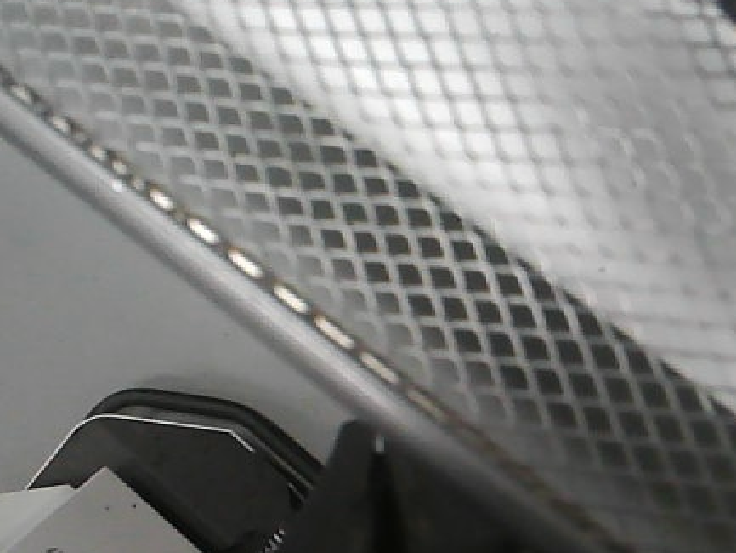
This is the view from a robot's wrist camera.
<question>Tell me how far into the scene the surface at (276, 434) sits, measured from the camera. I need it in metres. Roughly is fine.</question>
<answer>0.97 m</answer>
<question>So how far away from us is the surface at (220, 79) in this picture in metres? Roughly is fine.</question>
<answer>0.19 m</answer>
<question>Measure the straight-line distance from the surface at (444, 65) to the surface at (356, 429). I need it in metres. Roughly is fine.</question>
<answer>0.12 m</answer>
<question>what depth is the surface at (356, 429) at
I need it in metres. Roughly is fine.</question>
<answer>0.11 m</answer>
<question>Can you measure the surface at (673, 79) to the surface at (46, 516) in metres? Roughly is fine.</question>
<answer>0.63 m</answer>
